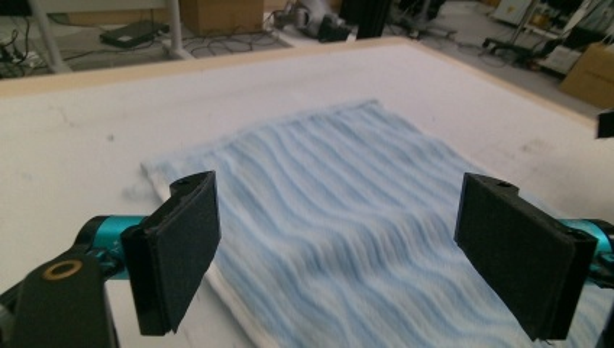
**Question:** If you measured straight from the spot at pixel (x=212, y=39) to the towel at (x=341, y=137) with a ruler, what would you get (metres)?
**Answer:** 2.211

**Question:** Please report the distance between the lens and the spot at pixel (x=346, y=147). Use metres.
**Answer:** 0.290

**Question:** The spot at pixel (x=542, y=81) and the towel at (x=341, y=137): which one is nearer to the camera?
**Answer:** towel at (x=341, y=137)

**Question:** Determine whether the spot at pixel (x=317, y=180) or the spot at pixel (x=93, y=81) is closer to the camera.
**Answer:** spot at pixel (x=317, y=180)

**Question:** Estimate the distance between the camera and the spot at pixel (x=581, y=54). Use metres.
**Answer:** 2.524

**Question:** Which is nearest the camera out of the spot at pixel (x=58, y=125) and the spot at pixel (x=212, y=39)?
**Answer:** spot at pixel (x=58, y=125)

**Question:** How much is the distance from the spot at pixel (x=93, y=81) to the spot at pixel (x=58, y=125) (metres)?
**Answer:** 0.086

